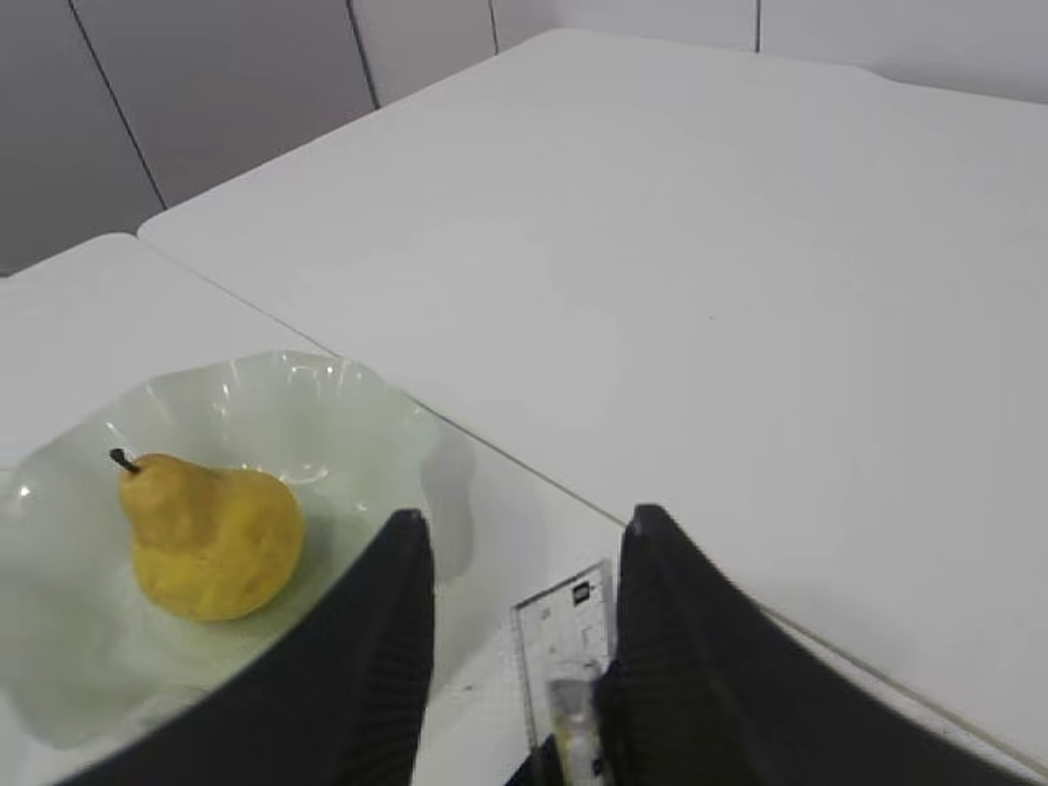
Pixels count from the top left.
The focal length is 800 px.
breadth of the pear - 7.3 centimeters.
